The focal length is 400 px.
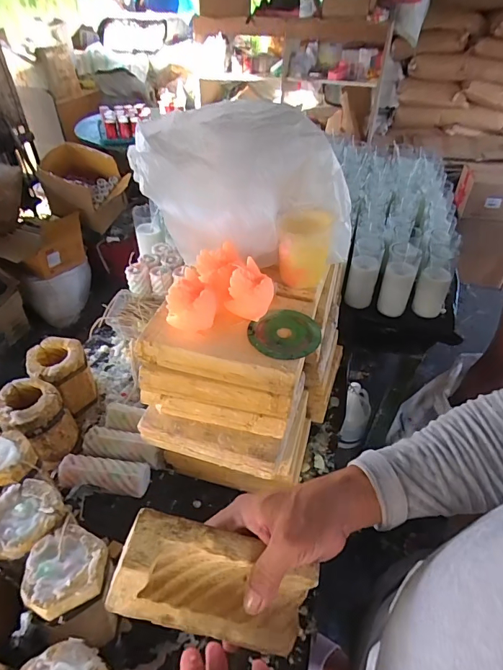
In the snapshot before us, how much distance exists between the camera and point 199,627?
0.319 m

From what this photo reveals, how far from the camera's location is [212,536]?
32.6cm

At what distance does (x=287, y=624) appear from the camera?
1.091ft

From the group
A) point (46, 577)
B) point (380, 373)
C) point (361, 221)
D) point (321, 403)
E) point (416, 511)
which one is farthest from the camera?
point (380, 373)

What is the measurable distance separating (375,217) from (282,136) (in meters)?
0.691

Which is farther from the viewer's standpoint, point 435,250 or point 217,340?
point 435,250

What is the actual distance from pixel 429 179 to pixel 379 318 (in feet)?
2.028

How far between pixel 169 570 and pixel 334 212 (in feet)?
1.568

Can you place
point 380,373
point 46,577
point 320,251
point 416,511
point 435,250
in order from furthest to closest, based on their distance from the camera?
point 380,373, point 435,250, point 320,251, point 46,577, point 416,511

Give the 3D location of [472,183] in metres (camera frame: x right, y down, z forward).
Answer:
(1.148, -0.788, 2.097)

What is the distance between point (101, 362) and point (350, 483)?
685 millimetres

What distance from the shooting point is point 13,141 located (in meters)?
2.085

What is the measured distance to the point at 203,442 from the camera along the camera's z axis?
557mm

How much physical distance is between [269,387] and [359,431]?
1.101 metres

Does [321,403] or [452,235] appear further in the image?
[452,235]

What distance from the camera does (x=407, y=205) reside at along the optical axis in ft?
3.952

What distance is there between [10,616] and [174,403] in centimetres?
30.6

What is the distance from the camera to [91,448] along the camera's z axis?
69.4cm

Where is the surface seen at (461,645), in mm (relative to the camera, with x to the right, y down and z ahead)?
(123, 182, 237)

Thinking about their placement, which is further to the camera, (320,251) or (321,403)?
(321,403)

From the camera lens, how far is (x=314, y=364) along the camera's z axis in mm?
658

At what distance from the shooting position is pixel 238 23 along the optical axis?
2.083m

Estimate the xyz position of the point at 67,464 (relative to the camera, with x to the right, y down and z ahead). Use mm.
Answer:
(-298, 209, 653)
